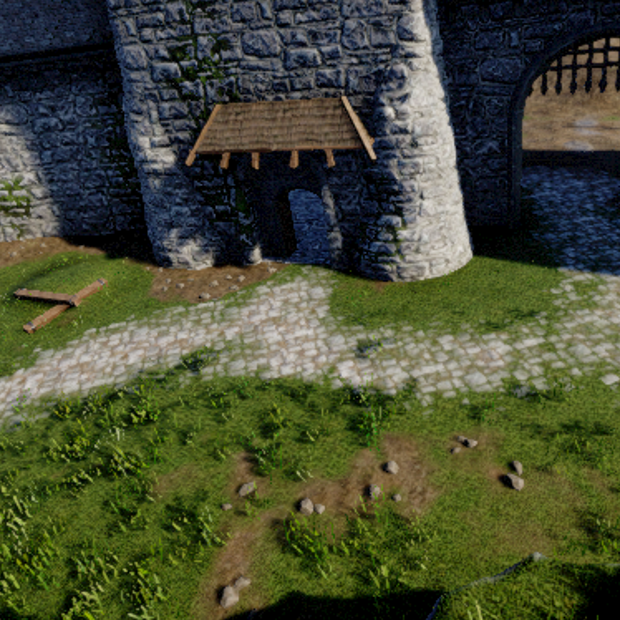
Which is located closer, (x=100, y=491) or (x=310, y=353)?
(x=100, y=491)

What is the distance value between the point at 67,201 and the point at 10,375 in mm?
9074

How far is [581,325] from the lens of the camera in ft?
45.2

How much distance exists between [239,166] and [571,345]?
11318 mm

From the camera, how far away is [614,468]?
10.3 m

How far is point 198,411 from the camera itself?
13.5 m

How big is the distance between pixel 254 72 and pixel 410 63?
15.6 feet

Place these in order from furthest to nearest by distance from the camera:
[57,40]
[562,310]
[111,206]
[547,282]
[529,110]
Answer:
[529,110], [111,206], [57,40], [547,282], [562,310]

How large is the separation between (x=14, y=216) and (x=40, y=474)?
14.3 m

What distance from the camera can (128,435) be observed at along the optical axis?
43.3ft

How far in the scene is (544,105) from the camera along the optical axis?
3122 centimetres

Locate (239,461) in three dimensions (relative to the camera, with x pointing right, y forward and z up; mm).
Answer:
(-1458, 11983, -3130)

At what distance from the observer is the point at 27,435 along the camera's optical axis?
1377cm

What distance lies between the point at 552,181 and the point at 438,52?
10.4 m

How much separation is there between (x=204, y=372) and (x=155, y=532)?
15.0 feet

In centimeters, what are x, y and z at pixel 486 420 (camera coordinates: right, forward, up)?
(385, 1176, -231)

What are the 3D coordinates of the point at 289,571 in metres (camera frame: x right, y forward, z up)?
(-0.31, 9.84, -4.36)

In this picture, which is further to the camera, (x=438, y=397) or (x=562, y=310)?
(x=562, y=310)

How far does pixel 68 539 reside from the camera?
11.1m

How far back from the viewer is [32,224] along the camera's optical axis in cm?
2296

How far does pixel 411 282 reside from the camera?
660 inches

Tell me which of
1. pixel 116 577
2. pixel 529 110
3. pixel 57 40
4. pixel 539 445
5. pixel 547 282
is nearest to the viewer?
pixel 116 577

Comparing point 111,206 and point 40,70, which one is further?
point 111,206
